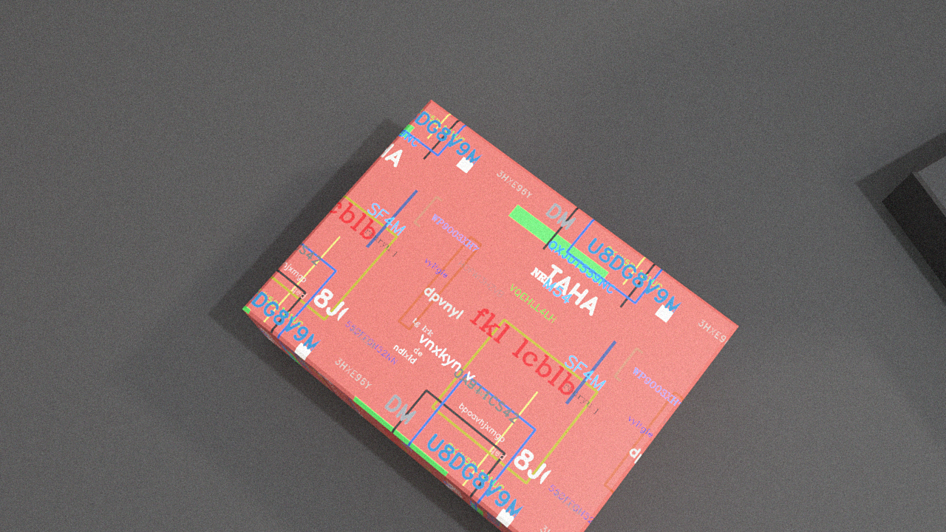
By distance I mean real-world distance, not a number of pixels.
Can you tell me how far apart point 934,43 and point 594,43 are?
0.299ft

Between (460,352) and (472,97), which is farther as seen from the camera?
(472,97)

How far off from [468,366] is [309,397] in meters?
0.048

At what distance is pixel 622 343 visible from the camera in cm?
22.7

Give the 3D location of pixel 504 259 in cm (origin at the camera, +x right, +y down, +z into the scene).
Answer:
(0.7, -0.1, 23.3)

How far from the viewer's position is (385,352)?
0.227 m

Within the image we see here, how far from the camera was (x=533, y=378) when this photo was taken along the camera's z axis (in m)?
0.225

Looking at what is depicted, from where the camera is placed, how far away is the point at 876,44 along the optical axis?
280 mm

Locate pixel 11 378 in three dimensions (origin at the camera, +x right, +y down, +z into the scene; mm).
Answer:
(-113, 28, 254)

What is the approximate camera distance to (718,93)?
0.276 metres

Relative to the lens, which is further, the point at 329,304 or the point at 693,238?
the point at 693,238

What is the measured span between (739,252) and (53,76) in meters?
0.186

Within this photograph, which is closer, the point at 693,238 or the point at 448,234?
the point at 448,234

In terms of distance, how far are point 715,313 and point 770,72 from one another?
8.3 centimetres

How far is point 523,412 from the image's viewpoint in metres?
0.223

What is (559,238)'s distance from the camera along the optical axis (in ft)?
0.769

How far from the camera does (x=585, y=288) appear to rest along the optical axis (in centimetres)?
23.1
